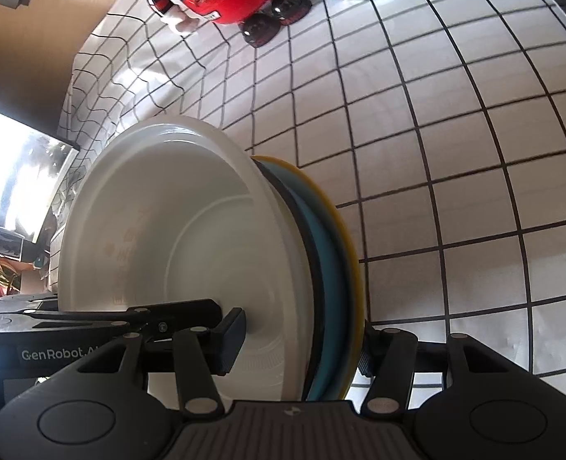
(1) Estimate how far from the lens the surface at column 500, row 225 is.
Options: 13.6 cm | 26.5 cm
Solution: 13.6 cm
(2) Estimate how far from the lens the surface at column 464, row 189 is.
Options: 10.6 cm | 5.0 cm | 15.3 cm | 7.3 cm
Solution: 15.3 cm
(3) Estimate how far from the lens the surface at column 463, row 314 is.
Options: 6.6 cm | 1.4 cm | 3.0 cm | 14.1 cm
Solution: 14.1 cm
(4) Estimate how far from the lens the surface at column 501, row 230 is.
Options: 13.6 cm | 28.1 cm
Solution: 13.6 cm
